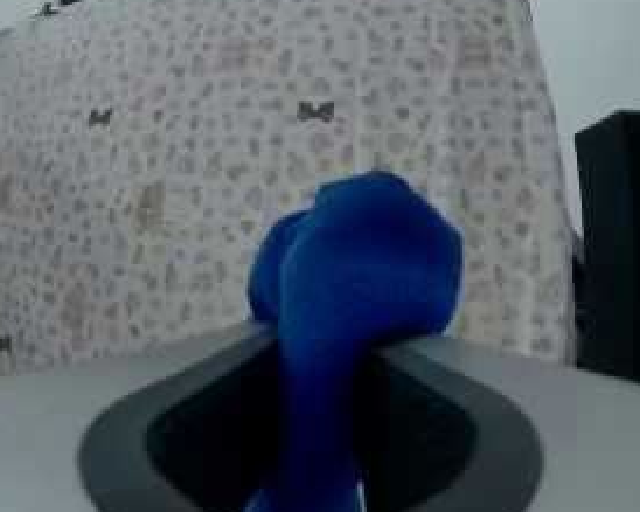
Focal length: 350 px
> the depth at the blue cloth located at column 360, row 258 (cm)?
10.2
> What's the range from the camera to the spot at pixel column 129, row 363 (cm)?
7.9
> Let me check the distance from the blue cloth located at column 360, row 258 to the spot at pixel column 449, row 195. Report lengths in cm.
68.7
> From where the camera stands, is the spot at pixel column 601, row 47 or the spot at pixel column 136, row 59 closer?
spot at pixel column 136, row 59
> Tell me the distance from the viewpoint to the spot at pixel column 449, row 195. Report lengths in cm.
72.4
> Work out whether the spot at pixel column 573, row 323 or the spot at pixel column 73, row 321 is the more distant one.
spot at pixel column 73, row 321
